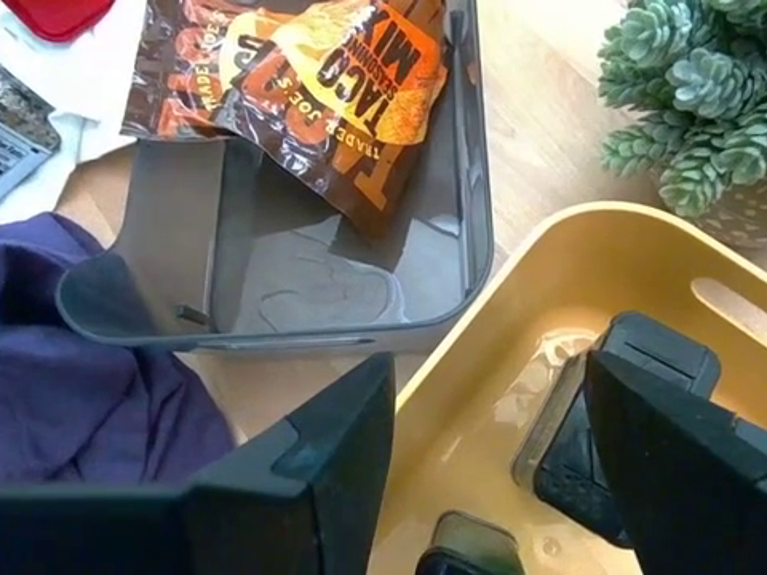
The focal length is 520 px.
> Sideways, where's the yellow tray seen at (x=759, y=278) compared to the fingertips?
0.083 m to the right
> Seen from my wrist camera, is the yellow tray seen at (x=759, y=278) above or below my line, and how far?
0.005 m up
